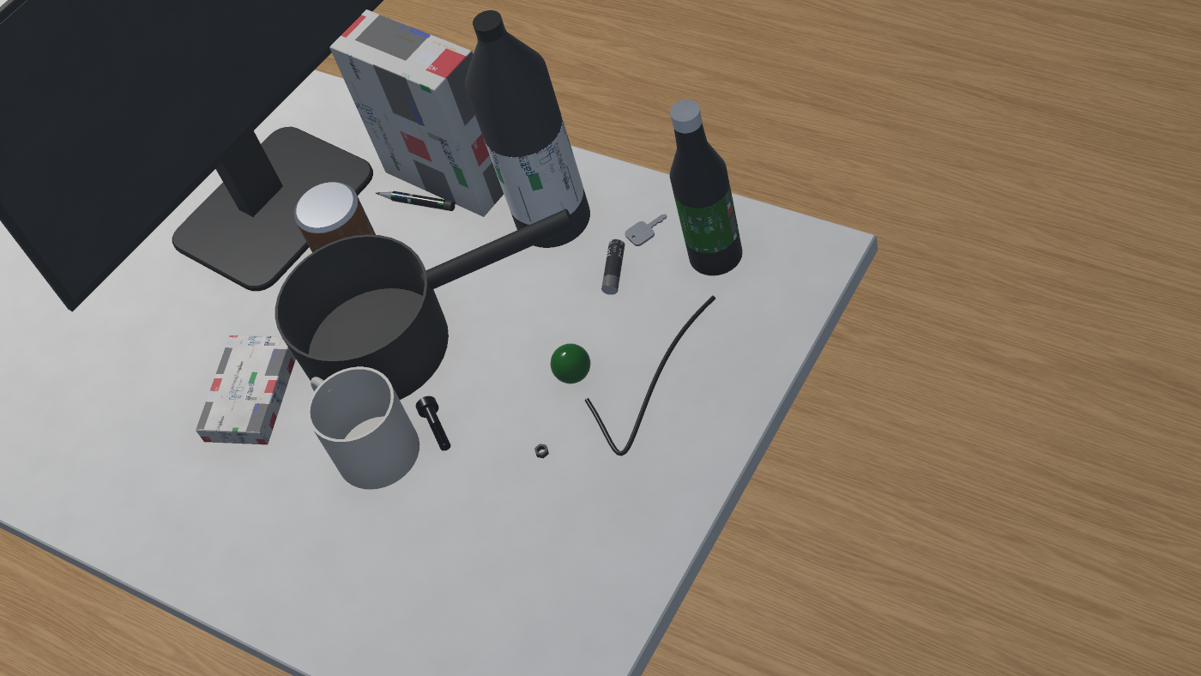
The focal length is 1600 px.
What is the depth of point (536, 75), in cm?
164.9
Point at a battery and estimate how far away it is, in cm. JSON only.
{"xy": [612, 267], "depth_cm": 177.1}
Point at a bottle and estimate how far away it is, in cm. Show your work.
Location: (524, 129)
Opposite edges: (484, 141), (561, 115)
Size in pixels = sqrt((561 - 484)^2 + (141 - 115)^2) = 81 px
Real size: about 8.6 cm
Depth = focal length * real size / size in pixels = 1600 * 8.6 / 81 = 169.9 cm
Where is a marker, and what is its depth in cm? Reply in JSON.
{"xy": [419, 200], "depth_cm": 189.7}
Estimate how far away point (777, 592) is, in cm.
221.9
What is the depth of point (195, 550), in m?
1.680
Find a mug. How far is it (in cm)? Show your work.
Location: (355, 414)
Opposite edges: (334, 374), (392, 483)
Size in pixels = sqrt((392 - 334)^2 + (483 - 374)^2) = 123 px
Real size: about 12.9 cm
Depth = focal length * real size / size in pixels = 1600 * 12.9 / 123 = 167.8 cm
